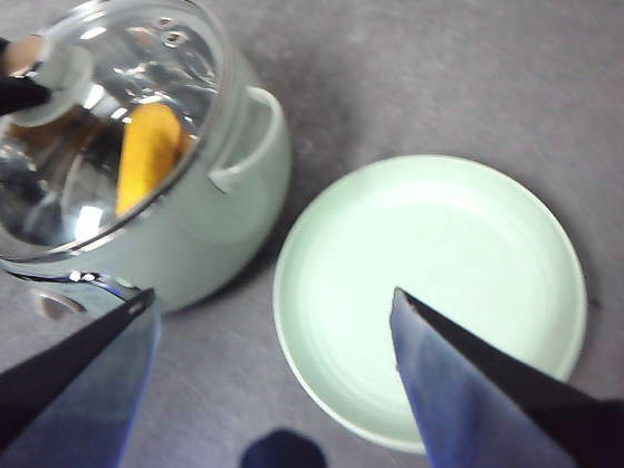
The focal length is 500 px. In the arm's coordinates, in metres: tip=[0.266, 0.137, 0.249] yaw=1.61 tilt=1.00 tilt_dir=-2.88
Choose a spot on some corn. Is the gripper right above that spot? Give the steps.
Corn: at (150, 155)
Where the gripper would land: (388, 437)
Offset right in the picture ~ -0.158 m
Offset up in the picture ~ 0.207 m
Picture right, in the arm's axes = (cos(yaw), sin(yaw)) = (cos(1.61), sin(1.61)) = (-0.039, 0.999)
Picture up, in the arm's axes = (-sin(yaw), cos(yaw)) = (-0.999, -0.039)
Move = offset right * picture right + offset up * picture up = -0.158 * (-0.039, 0.999) + 0.207 * (-0.999, -0.039) = (-0.201, -0.166) m
New position = tip + move = (0.266, 0.137) + (-0.201, -0.166) = (0.065, -0.029) m
Length of the move = sqrt((-0.201)**2 + (-0.166)**2) = 0.261 m
Lined up (within 0.02 m)? 0.261 >= 0.02, so no
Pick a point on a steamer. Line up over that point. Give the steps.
Steamer: at (234, 207)
Where the gripper would land: (388, 437)
Offset right in the picture ~ -0.080 m
Offset up in the picture ~ 0.143 m
Picture right, in the arm's axes = (cos(yaw), sin(yaw)) = (cos(1.61), sin(1.61)) = (-0.039, 0.999)
Picture up, in the arm's axes = (-sin(yaw), cos(yaw)) = (-0.999, -0.039)
Move = offset right * picture right + offset up * picture up = -0.080 * (-0.039, 0.999) + 0.143 * (-0.999, -0.039) = (-0.140, -0.085) m
New position = tip + move = (0.266, 0.137) + (-0.140, -0.085) = (0.126, 0.052) m
Length of the move = sqrt((-0.140)**2 + (-0.085)**2) = 0.164 m
Lined up before moving (within 0.02 m)? 0.164 >= 0.02, so no
